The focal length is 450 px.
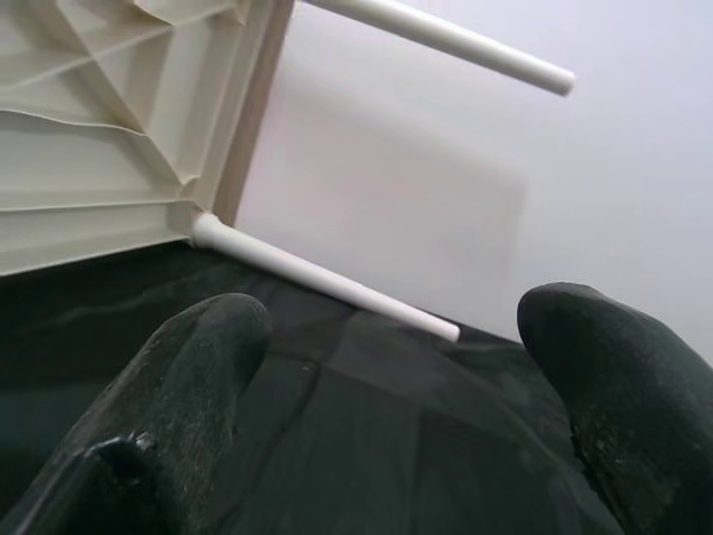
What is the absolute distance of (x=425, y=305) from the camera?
0.653m

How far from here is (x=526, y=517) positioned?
0.980ft

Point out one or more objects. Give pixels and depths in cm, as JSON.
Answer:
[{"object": "underside", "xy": [100, 123], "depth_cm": 37.7}]

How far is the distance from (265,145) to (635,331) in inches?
25.79

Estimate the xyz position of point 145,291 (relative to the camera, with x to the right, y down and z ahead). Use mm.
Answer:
(-211, 29, 448)

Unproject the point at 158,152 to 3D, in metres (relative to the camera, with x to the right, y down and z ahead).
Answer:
(-0.206, -0.115, 0.467)

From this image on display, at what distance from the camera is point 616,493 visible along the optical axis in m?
0.068

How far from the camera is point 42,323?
32.1 centimetres

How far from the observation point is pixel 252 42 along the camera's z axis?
549 mm

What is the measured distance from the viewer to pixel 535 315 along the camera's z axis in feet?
0.300

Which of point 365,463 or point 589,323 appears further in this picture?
point 365,463

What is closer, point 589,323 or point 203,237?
point 589,323

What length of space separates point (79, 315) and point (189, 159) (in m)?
0.244

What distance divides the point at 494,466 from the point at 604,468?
1.030 ft

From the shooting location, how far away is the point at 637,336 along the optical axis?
0.069 metres

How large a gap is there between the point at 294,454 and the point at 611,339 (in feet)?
0.795

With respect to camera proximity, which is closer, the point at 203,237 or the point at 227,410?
the point at 227,410

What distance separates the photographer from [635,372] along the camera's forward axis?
0.067 metres
